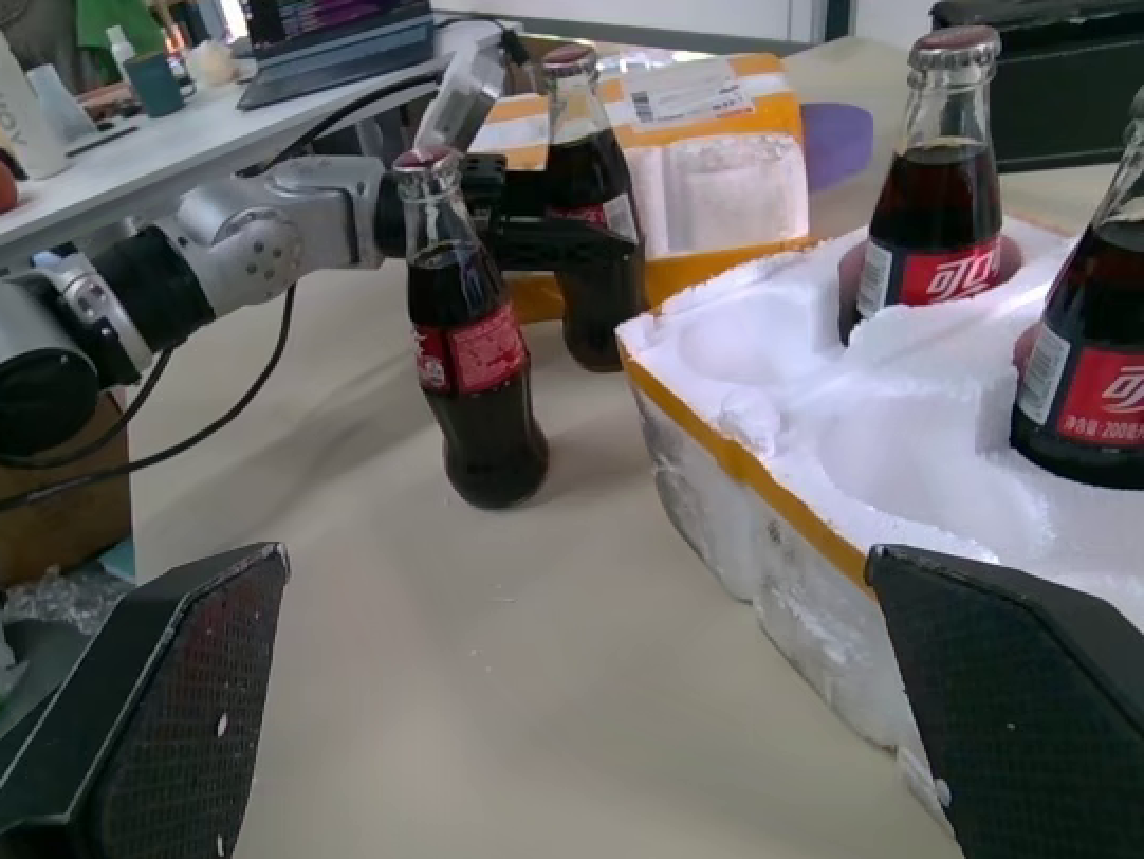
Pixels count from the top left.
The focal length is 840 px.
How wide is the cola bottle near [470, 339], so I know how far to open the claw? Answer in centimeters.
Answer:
4.7 centimeters
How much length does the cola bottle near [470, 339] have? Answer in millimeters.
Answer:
169 millimeters
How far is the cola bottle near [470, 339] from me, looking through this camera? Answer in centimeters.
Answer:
37.1 centimeters
